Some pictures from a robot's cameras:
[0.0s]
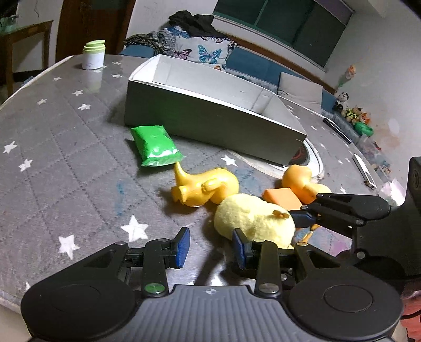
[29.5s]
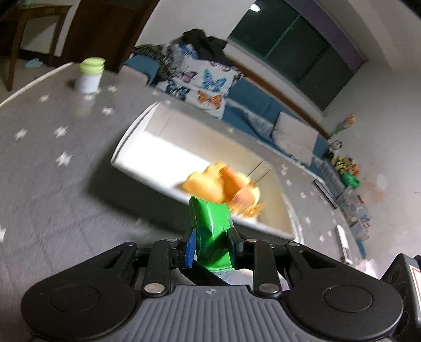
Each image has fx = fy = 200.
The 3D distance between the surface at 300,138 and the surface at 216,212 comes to 87 in.
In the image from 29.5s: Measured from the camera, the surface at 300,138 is 80 in away.
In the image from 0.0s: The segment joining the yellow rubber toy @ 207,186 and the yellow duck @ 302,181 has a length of 6 in.
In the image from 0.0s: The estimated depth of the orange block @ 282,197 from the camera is 9 in.
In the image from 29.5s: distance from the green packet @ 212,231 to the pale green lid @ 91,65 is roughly 17 in
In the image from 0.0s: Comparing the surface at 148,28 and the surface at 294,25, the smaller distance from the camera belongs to the surface at 148,28.
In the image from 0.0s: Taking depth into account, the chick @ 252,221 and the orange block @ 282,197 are 4 in apart.
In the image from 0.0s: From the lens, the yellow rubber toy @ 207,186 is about 7 in away.
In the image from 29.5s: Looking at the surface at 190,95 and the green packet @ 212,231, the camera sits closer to the green packet @ 212,231.
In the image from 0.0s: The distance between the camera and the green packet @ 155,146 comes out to 8 in.
